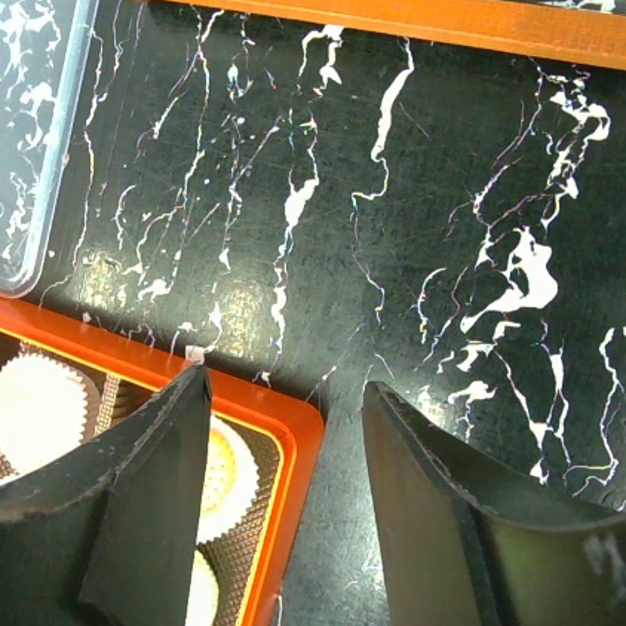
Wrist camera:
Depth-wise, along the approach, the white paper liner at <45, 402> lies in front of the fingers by 9.8 cm.
